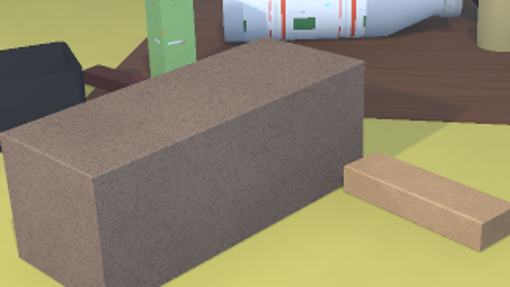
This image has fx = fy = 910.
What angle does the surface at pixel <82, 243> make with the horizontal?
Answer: 90 deg
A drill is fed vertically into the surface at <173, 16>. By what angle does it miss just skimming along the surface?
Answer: 0 deg
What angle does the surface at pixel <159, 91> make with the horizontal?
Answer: 0 deg
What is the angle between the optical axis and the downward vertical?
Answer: 66 deg
